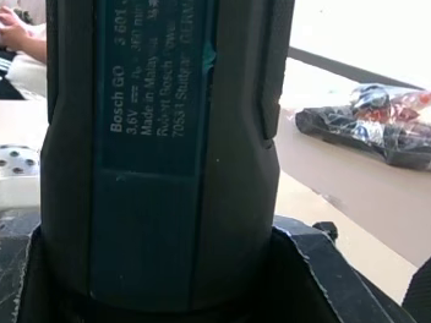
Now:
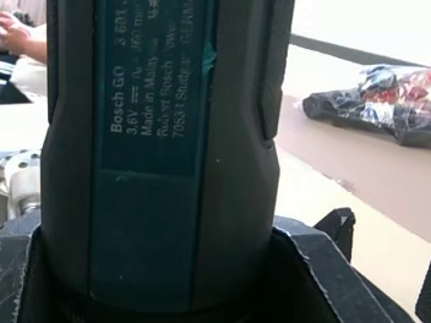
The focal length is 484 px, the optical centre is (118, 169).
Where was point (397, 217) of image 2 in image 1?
[381, 235]
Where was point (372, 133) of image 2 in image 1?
[362, 151]
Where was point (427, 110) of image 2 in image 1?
[417, 132]
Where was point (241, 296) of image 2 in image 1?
on the gripper
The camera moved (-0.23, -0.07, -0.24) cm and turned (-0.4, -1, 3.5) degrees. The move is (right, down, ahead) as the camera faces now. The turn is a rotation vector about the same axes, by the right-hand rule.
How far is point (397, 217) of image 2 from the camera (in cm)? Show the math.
Match in image 1: (381, 235)
Lens distortion: small
Without the rotation = (381, 235) rotated by (0.4, 1, -3.5) degrees = (395, 216)
Disparity in x = 395 - 397 = -2 px, too small to triangulate
Estimated depth ≈ 41.9 cm
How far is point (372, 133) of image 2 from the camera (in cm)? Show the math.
Match in image 1: (362, 151)
Lens distortion: small
Without the rotation = (362, 151) rotated by (0.4, 1, -3.5) degrees = (371, 132)
Disparity in x = 371 - 372 = -1 px, too small to triangulate
Estimated depth ≈ 62.3 cm
